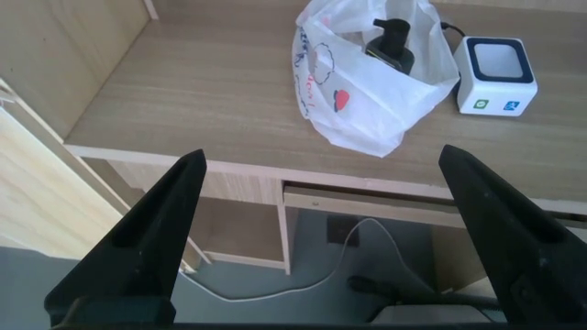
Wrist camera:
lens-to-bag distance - 35 cm
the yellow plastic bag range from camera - not in this picture
